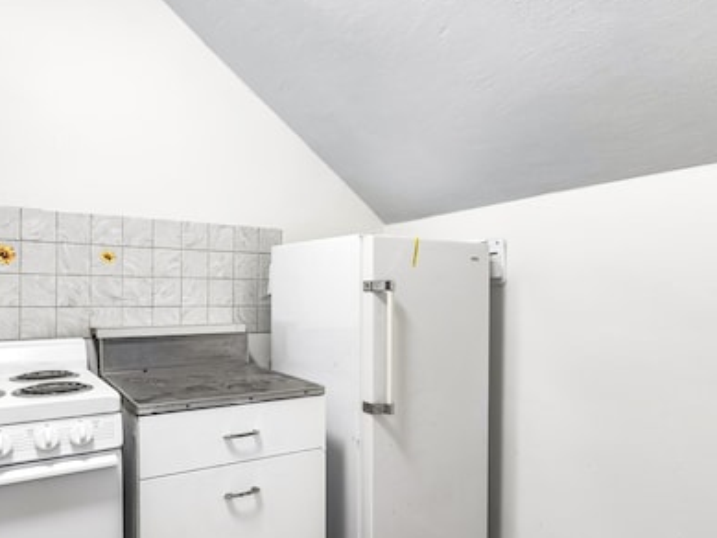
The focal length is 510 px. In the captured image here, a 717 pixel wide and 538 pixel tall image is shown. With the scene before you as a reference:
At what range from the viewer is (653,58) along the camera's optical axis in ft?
4.41

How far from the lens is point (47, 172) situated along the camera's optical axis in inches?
67.8

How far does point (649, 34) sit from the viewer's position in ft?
4.28

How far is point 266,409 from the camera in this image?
4.88ft

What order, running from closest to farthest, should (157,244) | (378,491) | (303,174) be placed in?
1. (378,491)
2. (157,244)
3. (303,174)

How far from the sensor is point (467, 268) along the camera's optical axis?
6.11ft

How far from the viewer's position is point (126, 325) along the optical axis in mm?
1839

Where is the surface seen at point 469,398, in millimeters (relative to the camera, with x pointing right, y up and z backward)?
(381, -464, -1847)

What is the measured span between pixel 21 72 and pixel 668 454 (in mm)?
2388

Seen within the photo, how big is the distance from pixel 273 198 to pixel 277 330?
2.01 ft

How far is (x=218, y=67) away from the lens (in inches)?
84.2

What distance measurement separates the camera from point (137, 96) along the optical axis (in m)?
1.93

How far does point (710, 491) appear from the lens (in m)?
1.48

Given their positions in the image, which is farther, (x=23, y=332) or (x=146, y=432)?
(x=23, y=332)

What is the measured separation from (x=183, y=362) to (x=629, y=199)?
1.62m

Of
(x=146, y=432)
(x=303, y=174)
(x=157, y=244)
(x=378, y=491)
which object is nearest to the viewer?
(x=146, y=432)

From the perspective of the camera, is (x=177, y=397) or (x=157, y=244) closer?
(x=177, y=397)

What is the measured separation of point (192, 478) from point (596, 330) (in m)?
1.33

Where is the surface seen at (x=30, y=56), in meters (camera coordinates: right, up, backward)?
(-1.15, 0.74, -1.71)

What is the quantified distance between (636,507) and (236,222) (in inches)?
68.0

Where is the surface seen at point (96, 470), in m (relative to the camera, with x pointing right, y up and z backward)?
(-0.66, -0.51, -1.20)

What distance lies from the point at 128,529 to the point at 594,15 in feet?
5.88
